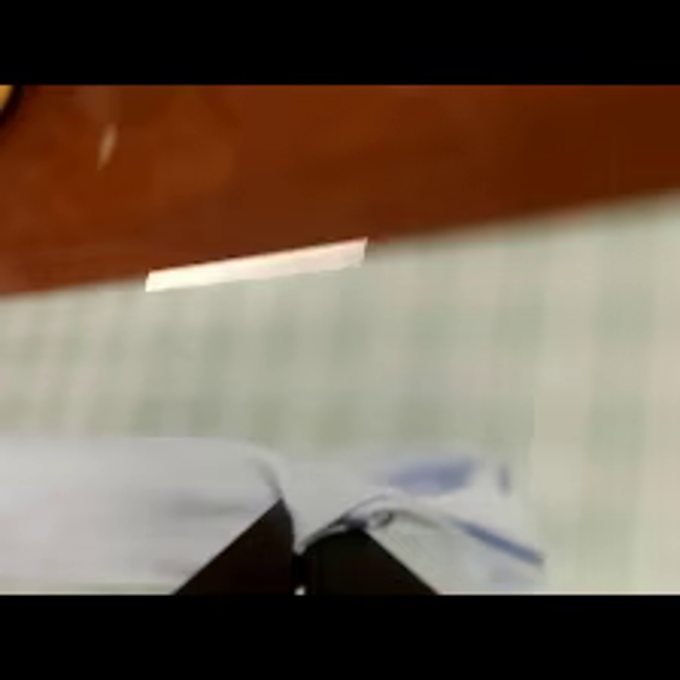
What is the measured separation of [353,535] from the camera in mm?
159

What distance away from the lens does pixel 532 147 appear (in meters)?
0.530

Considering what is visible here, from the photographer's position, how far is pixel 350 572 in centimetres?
14.1

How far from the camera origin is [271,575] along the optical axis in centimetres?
13.9

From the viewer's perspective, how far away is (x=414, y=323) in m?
0.550

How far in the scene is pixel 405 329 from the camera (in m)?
0.552

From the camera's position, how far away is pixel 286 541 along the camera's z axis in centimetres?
16.1

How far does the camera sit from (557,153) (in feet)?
1.710

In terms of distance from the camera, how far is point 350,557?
14.9cm
